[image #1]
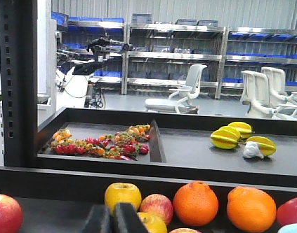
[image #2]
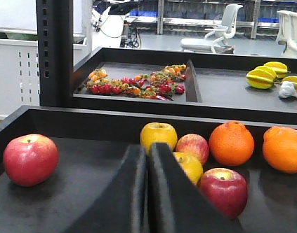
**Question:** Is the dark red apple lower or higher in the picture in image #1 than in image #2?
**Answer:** lower

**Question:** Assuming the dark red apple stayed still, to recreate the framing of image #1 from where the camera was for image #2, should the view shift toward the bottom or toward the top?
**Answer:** toward the top

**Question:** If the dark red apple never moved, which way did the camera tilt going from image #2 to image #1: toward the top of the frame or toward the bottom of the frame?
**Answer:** toward the top of the frame

